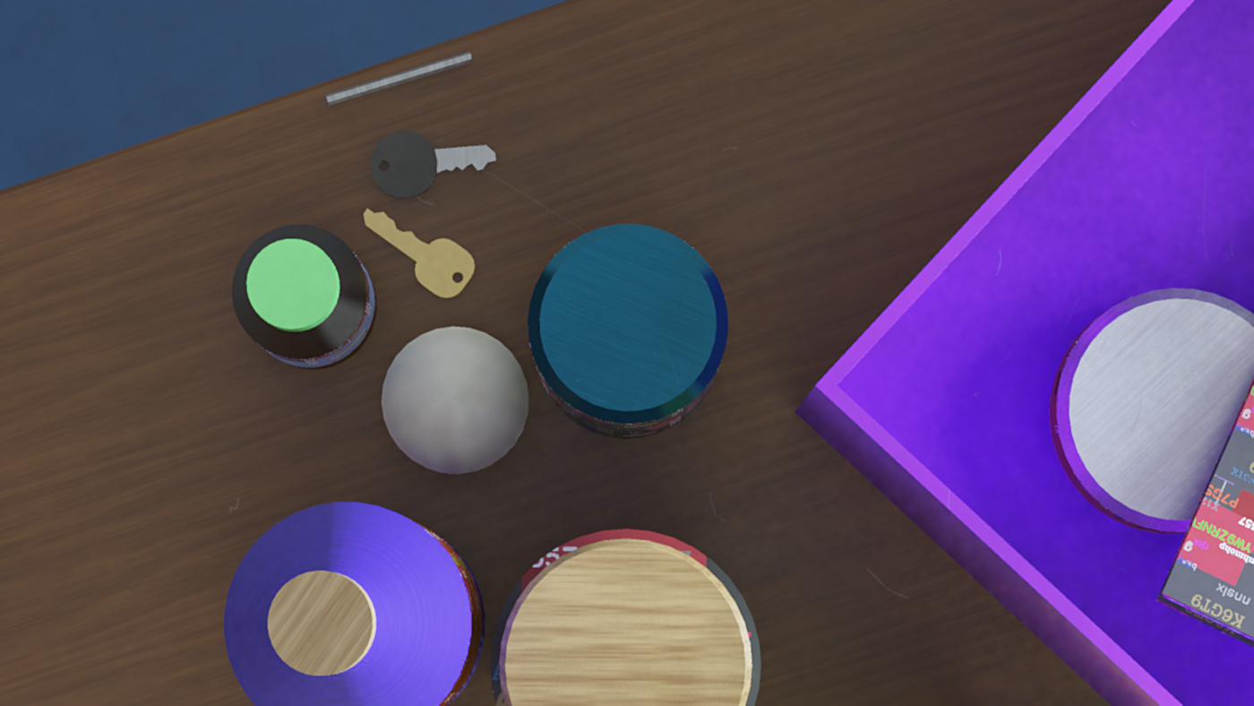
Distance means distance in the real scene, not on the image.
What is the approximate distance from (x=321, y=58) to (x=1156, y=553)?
940 mm

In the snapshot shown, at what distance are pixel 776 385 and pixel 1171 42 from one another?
0.612ft

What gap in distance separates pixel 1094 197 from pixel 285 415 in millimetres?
298

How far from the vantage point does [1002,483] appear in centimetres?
155.8

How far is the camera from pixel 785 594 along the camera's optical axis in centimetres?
155.8

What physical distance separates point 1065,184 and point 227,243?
29.9cm

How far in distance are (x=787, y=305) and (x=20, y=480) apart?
0.280 meters

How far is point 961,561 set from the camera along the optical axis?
1537 mm

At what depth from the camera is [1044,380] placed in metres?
1.560

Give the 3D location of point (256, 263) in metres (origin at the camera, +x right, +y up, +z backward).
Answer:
(-0.123, 0.030, -1.464)

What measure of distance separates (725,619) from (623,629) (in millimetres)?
32

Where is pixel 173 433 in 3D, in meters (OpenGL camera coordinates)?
(-0.161, -0.028, -1.562)

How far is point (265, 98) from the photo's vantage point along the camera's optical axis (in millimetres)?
2395

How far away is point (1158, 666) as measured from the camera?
5.098 feet

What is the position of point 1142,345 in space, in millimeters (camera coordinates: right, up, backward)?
(179, 3, -1526)

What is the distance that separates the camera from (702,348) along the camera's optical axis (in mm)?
1441

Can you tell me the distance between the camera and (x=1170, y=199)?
1.564 meters

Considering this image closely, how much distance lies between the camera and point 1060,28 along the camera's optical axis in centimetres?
157.1
